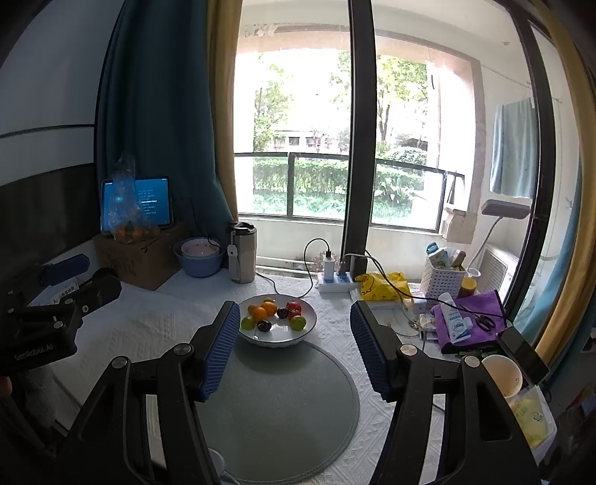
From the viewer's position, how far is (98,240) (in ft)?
1.71

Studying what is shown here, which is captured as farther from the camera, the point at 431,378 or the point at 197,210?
the point at 197,210

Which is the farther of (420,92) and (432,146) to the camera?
(432,146)

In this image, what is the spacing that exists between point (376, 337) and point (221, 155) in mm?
581

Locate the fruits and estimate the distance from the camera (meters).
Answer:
[269, 307], 0.489 meters

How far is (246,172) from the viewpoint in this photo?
6.027 ft

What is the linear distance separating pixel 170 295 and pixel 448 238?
2234mm

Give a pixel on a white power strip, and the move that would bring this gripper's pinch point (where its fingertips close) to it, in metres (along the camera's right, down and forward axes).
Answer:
(333, 285), offset (0.102, 0.074, 0.475)

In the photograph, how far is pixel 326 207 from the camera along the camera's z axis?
193.9 cm

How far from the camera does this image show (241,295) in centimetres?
58.1

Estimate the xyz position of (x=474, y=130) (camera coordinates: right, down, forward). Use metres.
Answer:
(1.619, -1.018, 1.396)

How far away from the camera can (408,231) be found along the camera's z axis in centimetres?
195.7

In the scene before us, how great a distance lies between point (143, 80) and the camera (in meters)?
0.48

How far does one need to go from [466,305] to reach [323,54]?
1513 millimetres

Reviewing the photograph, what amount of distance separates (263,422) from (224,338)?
266 mm

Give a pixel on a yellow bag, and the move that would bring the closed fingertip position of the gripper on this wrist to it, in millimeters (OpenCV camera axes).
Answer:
(379, 286), offset (200, 65, 384)

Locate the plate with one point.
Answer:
(278, 338)

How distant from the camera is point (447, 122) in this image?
1.51 meters

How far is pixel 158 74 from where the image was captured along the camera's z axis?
481 millimetres

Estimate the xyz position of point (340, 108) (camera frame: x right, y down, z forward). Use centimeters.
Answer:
(30.0, -89.6, 130.4)

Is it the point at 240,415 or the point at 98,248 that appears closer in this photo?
the point at 240,415

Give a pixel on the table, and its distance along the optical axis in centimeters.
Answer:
(156, 321), 44.0 centimeters
